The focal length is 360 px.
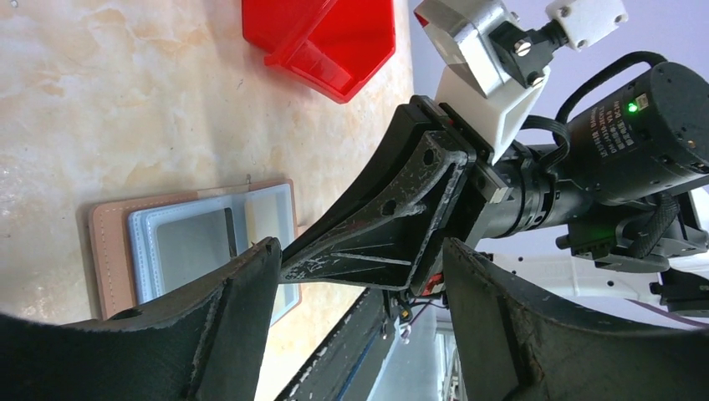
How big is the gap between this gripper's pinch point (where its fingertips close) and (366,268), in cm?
7.3

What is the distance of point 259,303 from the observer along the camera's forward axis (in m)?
0.120

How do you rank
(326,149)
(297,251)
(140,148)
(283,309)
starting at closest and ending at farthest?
(140,148) → (297,251) → (283,309) → (326,149)

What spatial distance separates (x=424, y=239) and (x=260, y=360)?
4.11 inches

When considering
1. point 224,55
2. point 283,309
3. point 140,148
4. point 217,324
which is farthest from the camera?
point 283,309

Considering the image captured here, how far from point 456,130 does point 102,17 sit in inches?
6.51

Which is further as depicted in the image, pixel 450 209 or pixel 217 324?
pixel 450 209

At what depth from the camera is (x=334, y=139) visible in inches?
15.06

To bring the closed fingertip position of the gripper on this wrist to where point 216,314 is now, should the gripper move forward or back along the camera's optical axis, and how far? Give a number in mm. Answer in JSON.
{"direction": "back", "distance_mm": 65}

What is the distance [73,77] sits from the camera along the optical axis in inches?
5.65

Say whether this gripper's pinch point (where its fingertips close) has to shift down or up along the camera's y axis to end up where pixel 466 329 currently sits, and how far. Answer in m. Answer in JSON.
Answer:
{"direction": "down", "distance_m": 0.022}

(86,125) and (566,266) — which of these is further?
(566,266)

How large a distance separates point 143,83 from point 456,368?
4.512ft

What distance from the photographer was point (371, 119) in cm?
49.9

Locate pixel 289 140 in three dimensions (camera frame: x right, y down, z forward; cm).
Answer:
(-5.8, -4.9, 29.7)

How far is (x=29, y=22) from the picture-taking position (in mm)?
131

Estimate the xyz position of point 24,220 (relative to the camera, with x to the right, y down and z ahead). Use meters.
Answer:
(-0.120, 0.007, 0.127)

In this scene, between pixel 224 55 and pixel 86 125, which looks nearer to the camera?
pixel 86 125

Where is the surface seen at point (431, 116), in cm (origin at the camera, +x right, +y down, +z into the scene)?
(3.6, -4.3, 18.3)

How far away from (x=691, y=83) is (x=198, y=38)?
0.254 metres

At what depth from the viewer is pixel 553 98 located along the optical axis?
74.6 cm

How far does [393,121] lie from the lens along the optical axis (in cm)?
19.3

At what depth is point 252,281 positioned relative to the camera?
0.370 ft

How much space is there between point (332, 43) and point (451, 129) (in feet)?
0.641

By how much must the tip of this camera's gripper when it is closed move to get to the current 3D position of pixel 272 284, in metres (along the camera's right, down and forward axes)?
(-0.033, 0.012, -0.014)

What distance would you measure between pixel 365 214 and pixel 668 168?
0.142 meters

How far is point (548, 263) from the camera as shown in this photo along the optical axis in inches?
19.22
